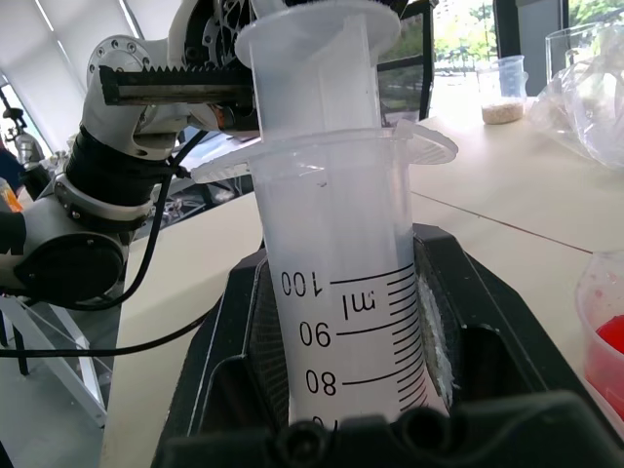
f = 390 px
[request] The point at <287, 244> and the point at <246, 308>: distance, in millimetres? Just the number.
[reply] 15
[request] How far does the camera sit from the point at <287, 244>, in millimetres? Just the number.
[reply] 77
[request] How far away does the point at <380, 241> sit from the point where this was shot, in millimetres? Just the number.
[reply] 74
[request] Depth of the point at <257, 40> from the viewer, in millimetres? Just the number.
[reply] 78
